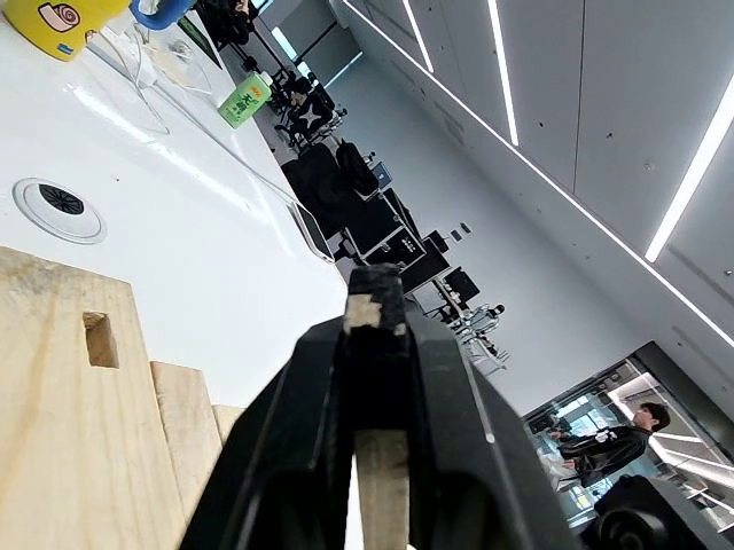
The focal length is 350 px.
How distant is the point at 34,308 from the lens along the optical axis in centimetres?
17.2

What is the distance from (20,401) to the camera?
0.143 m

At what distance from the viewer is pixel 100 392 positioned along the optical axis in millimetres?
173

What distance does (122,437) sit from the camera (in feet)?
0.554

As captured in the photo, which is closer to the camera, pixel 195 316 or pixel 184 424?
pixel 184 424

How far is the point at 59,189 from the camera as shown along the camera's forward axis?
0.264 metres

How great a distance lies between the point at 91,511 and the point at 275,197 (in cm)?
68.9

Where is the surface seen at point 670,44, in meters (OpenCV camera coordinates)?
(1.638, -1.415, 1.881)

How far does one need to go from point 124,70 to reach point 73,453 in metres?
0.575

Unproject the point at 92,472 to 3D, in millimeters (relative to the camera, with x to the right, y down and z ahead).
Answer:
(-122, 75, 149)

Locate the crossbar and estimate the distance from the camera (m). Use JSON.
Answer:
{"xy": [381, 482], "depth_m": 0.081}

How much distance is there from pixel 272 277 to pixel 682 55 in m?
2.637

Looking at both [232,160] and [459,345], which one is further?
[232,160]

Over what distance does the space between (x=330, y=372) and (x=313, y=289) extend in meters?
0.533

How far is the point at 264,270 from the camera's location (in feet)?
1.566

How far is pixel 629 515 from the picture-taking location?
0.659 feet

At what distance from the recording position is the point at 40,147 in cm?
27.7

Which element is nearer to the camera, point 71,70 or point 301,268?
point 71,70
